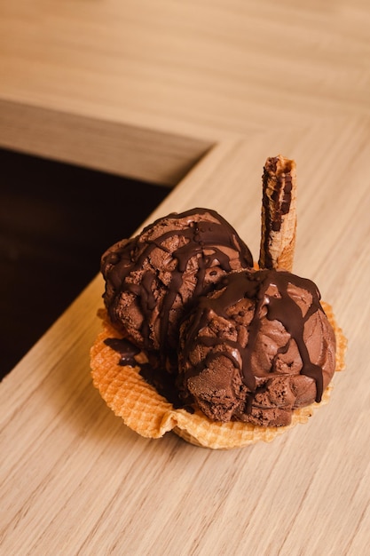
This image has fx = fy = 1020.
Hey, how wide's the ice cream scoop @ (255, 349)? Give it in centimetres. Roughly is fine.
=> 7
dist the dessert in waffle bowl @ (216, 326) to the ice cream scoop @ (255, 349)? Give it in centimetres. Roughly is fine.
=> 2
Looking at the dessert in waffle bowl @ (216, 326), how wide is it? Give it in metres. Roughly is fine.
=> 0.11
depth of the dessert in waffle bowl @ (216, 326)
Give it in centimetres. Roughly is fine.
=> 42
